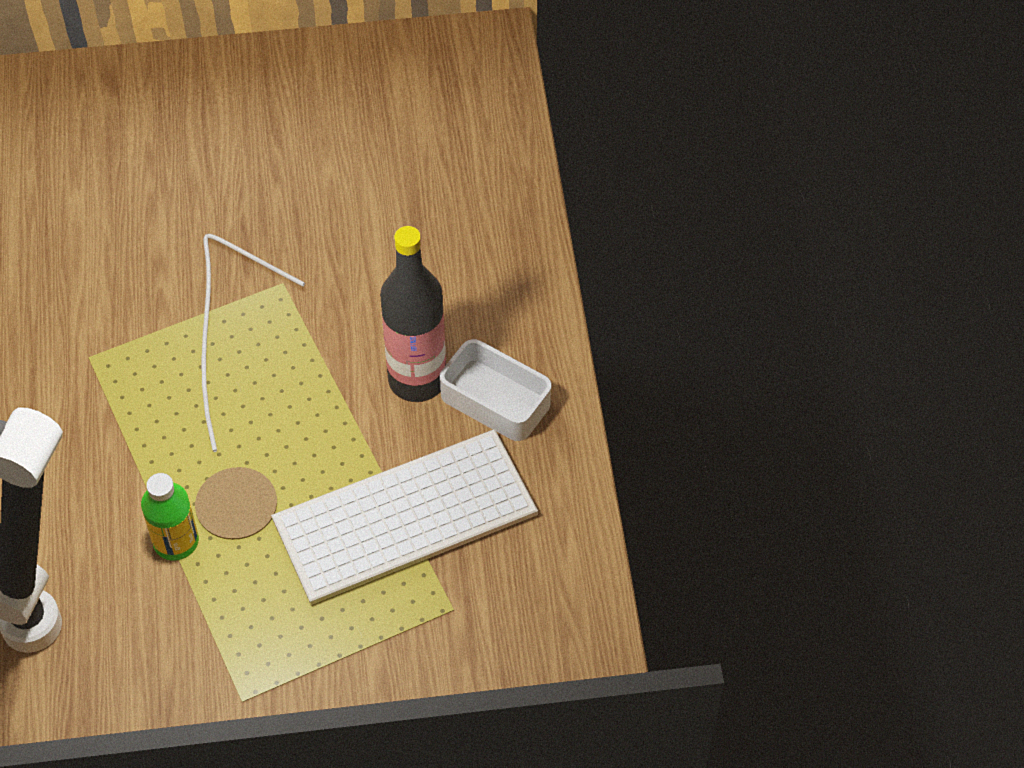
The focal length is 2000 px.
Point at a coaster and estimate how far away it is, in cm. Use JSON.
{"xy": [236, 503], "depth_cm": 248.0}
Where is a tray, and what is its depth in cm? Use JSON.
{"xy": [495, 390], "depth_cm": 257.5}
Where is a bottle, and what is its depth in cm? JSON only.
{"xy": [413, 322], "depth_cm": 241.9}
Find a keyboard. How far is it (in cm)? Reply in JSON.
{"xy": [403, 516], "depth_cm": 245.5}
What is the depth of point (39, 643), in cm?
236.0
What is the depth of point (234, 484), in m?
2.495
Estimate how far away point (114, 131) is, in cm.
281.4
